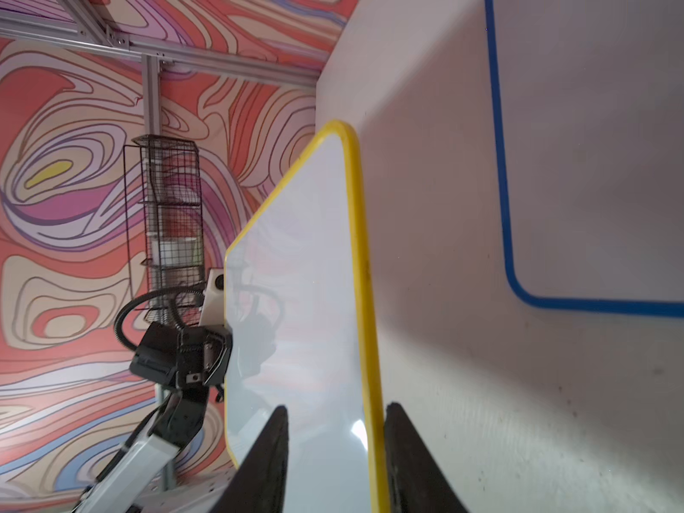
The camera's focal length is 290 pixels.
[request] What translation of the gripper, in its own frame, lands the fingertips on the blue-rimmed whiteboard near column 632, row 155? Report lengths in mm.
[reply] right: 120 mm, then up: 70 mm, then forward: 63 mm
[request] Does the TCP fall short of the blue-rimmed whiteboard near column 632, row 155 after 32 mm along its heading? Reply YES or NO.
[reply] YES
